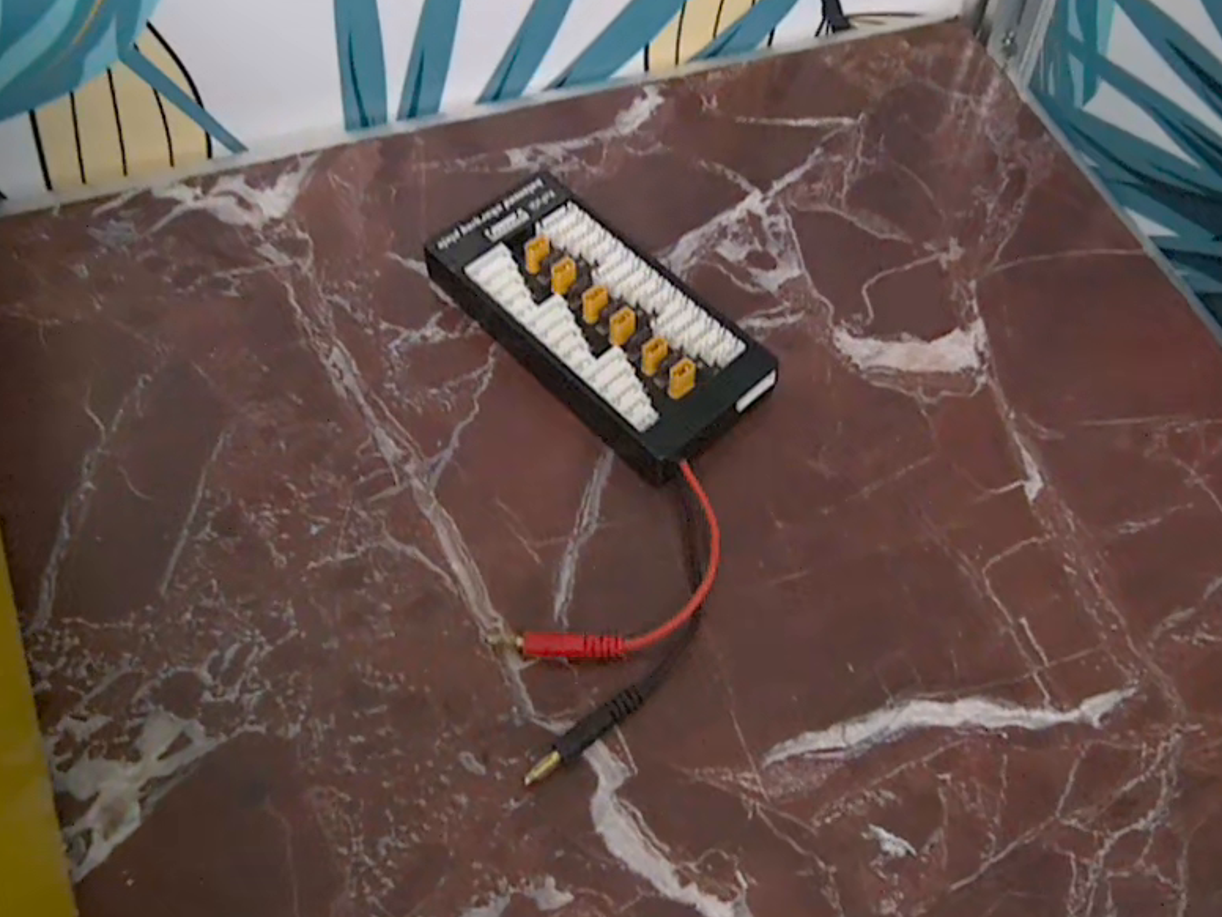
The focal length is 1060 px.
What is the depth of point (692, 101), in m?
0.531
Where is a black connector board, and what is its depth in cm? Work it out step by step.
Pixel: (657, 372)
Edge pixels: (541, 382), (651, 256)
Size in the image = sqrt((651 - 541)^2 + (382 - 256)^2) = 167 px
Actual size ≈ 7.1 cm
Depth = focal length * actual size / size in the image = 1060 * 7.1 / 167 = 45.1 cm
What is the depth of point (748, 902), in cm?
32.5
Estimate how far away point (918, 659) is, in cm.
37.1
